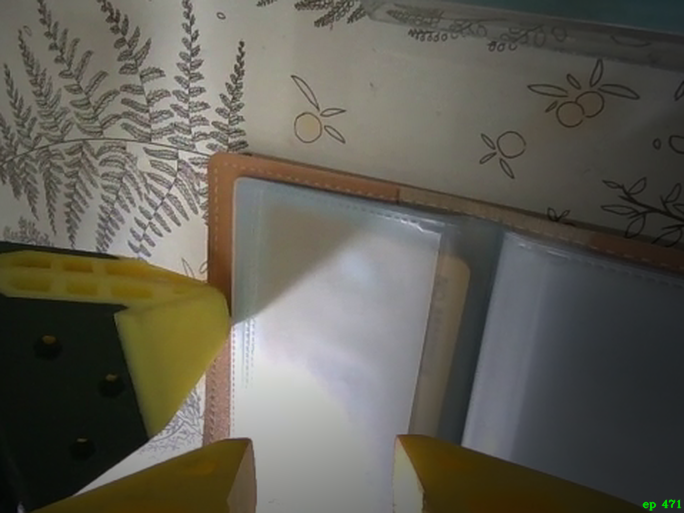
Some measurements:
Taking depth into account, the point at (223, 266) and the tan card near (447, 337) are 70 millimetres apart.
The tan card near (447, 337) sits 127 millimetres from the camera.
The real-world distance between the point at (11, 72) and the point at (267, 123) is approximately 130 millimetres.
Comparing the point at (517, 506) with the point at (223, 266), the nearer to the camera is the point at (517, 506).
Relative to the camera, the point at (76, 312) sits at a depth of 122 millimetres.
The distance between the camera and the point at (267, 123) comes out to 151 millimetres.
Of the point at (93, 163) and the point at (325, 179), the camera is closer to the point at (325, 179).
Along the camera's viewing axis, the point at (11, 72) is 211 millimetres out.
